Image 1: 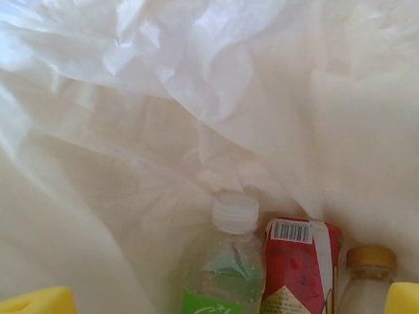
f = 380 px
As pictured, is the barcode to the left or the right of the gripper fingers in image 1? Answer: right
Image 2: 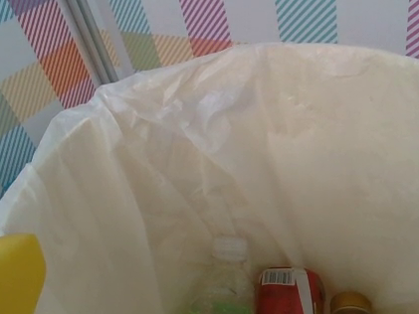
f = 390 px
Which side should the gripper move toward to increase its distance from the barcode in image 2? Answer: left
